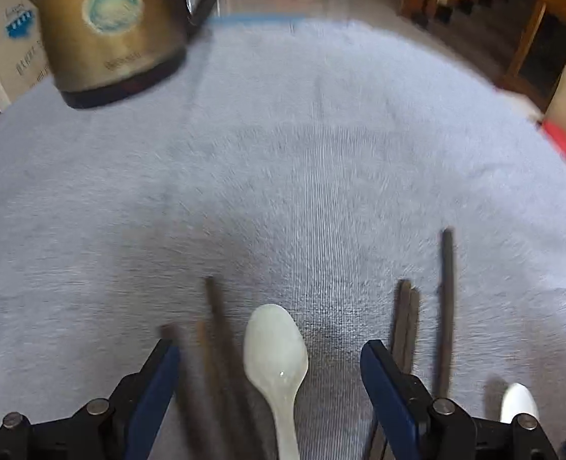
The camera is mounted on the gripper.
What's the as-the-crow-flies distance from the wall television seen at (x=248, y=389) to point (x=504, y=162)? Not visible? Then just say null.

null

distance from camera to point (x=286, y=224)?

I'd estimate 17.1 cm.

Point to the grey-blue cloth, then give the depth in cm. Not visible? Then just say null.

(x=319, y=144), 20.9 cm

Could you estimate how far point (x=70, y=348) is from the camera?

12.4 cm, roughly.

